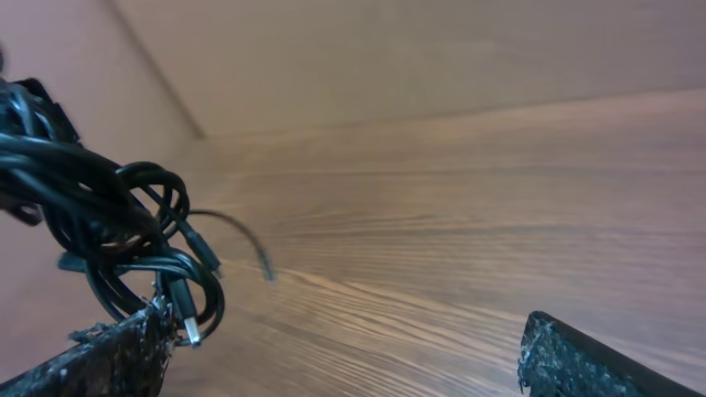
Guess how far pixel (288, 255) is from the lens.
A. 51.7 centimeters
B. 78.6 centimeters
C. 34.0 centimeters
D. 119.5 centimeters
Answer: A. 51.7 centimeters
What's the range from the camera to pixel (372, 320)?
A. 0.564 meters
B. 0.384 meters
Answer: B. 0.384 meters
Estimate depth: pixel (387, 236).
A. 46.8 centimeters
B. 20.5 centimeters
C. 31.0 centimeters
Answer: A. 46.8 centimeters
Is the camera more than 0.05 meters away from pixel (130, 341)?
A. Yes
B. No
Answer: A. Yes
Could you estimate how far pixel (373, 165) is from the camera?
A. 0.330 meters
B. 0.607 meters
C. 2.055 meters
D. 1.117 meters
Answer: B. 0.607 meters
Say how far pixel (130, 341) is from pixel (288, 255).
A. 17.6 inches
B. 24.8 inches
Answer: A. 17.6 inches
